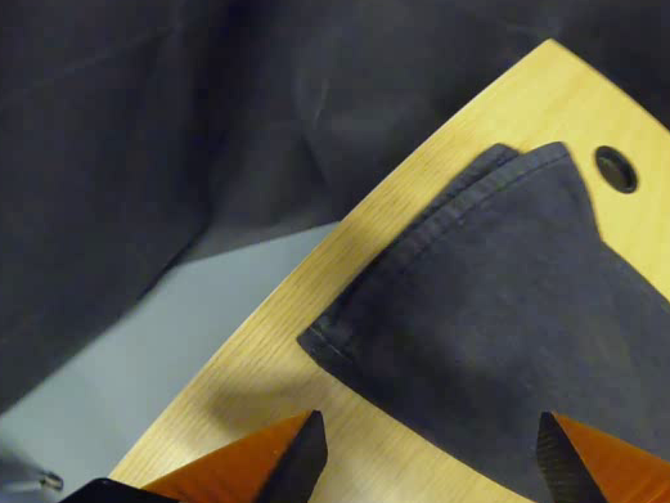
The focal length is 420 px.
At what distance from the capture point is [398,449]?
19.9 centimetres

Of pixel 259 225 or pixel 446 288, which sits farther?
pixel 259 225

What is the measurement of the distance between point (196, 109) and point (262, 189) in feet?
1.18

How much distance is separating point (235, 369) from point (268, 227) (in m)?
0.87

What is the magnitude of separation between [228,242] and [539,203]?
2.925 feet

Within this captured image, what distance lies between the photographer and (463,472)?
0.639 feet

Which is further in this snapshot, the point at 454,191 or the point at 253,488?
the point at 454,191

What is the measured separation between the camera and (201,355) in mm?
1018

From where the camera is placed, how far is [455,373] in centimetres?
21.9

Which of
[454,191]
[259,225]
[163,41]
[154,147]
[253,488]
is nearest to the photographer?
[253,488]

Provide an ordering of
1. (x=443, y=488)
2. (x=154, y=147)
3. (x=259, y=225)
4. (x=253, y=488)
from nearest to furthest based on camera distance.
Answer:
(x=253, y=488) < (x=443, y=488) < (x=154, y=147) < (x=259, y=225)

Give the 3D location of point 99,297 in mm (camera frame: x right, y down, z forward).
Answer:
(-512, 107, 775)

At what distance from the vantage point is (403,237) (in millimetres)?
246

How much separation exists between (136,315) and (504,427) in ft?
3.37

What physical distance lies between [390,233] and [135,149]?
42.9 centimetres

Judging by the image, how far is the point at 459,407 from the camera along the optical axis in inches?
8.30

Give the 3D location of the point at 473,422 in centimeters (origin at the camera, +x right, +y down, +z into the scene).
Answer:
(7.5, 11.2, 20.7)

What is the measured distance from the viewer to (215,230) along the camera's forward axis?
0.97 metres

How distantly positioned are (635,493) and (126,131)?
581 mm

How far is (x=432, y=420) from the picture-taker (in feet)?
0.68

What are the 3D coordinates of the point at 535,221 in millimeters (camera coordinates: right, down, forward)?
(141, -24, 265)

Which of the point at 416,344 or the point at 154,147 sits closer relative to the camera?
the point at 416,344

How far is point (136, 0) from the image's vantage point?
304 millimetres
